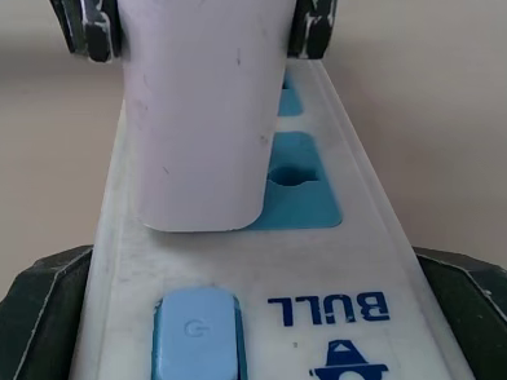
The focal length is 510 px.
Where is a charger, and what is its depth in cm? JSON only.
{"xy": [201, 58], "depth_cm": 7.1}
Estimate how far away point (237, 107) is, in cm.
7.5
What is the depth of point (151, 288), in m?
0.081
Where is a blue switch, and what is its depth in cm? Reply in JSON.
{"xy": [198, 347], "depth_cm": 7.0}
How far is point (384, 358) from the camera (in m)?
0.071
